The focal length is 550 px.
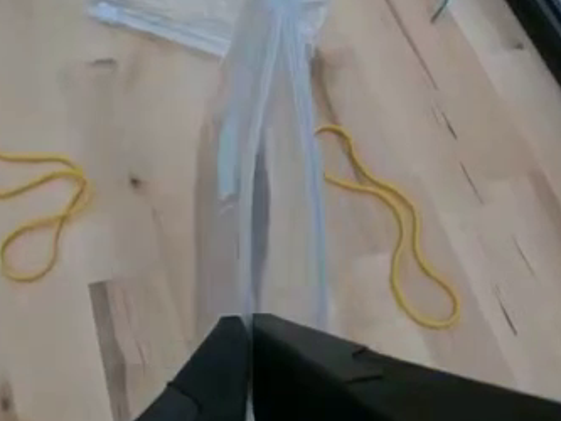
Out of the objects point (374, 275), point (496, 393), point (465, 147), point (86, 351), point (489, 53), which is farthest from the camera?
point (489, 53)

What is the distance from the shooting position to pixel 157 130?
34.1 cm

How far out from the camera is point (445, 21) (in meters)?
0.45

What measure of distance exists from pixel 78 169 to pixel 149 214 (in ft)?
0.17

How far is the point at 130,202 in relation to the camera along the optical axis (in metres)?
0.31

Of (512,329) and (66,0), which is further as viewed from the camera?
(66,0)

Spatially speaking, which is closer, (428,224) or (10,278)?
(10,278)

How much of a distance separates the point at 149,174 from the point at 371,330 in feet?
0.52

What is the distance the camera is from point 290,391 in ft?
0.24

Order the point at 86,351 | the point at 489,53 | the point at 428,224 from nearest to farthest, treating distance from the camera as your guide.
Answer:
1. the point at 86,351
2. the point at 428,224
3. the point at 489,53

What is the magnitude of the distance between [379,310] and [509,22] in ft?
0.91

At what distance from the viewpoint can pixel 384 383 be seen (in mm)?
67

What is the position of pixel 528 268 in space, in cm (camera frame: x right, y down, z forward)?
(14.9, 3.6, 35.8)

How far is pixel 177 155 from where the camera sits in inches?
13.23

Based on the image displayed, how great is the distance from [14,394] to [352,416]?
0.789 feet

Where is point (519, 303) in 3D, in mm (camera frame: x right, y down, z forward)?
(139, 56, 345)

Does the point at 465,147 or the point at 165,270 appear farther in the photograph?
the point at 465,147

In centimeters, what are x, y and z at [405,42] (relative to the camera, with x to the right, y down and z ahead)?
(8.9, -12.3, 42.7)

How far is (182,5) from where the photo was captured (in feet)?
1.29

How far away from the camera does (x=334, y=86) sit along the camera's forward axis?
39.1 cm

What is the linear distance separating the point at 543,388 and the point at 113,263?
0.25m

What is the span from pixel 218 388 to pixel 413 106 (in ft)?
1.16

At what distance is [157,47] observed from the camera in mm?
371
